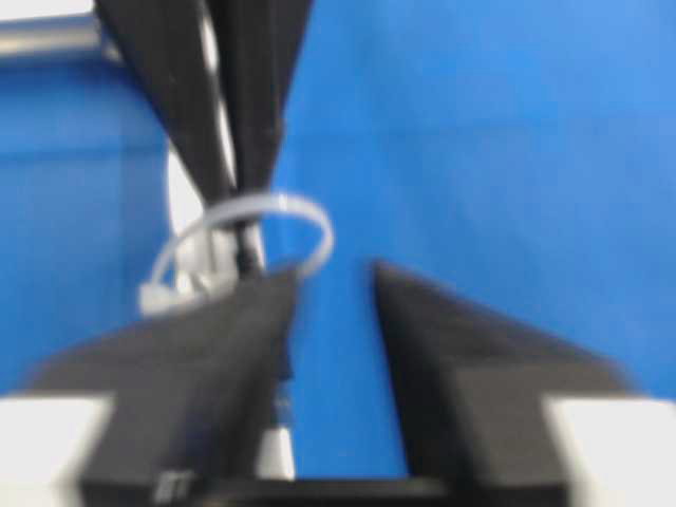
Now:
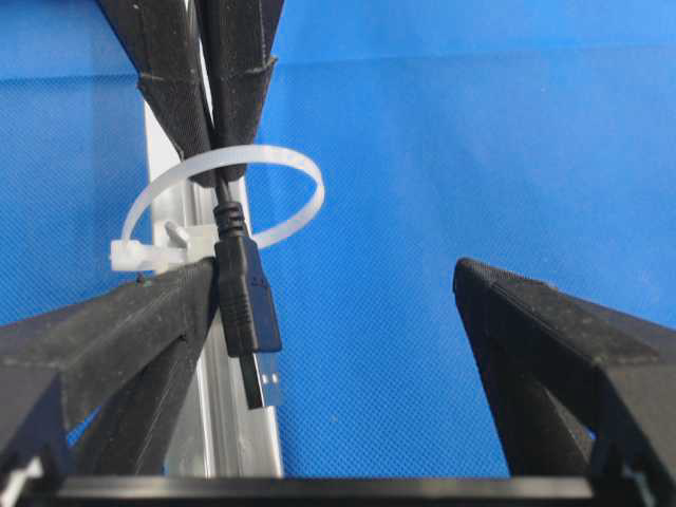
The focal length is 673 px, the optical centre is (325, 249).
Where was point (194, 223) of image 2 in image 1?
[214, 271]
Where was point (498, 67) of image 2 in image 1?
[493, 137]
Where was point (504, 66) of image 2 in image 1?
[499, 136]
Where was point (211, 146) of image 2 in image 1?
[231, 195]
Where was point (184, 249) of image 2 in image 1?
[206, 294]
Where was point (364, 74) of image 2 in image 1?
[371, 144]
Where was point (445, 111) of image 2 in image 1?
[445, 176]
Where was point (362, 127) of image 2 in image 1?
[369, 190]
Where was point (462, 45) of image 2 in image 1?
[460, 118]
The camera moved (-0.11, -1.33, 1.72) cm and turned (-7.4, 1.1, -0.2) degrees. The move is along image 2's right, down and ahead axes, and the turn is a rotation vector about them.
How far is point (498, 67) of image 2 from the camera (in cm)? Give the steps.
Same point in image 1: (493, 137)
Lens distortion: small
Corrected for the turn = (493, 137) rotated by (7.4, -1.1, 0.2) degrees = (485, 47)
Disparity in y = 47 − 67 = -20 px
Pixels from centre = 47 − 249 = -202 px
Depth = (focal length × move down − pixels from centre × move ahead) ÷ disparity = (673 × (-1.33) − (-202) × 1.72) ÷ (-20) = (-895.09 − (-347.44)) ÷ (-20) = -547.65 ÷ (-20) = 27.4 cm
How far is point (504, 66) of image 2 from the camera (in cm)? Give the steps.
Same point in image 1: (499, 136)
Lens distortion: small
Corrected for the turn = (499, 136) rotated by (7.4, -1.1, 0.2) degrees = (491, 46)
Disparity in y = 46 − 66 = -20 px
Pixels from centre = 46 − 249 = -203 px
Depth = (focal length × move down − pixels from centre × move ahead) ÷ disparity = (673 × (-1.33) − (-203) × 1.72) ÷ (-20) = (-895.09 − (-349.16)) ÷ (-20) = -545.93 ÷ (-20) = 27.3 cm
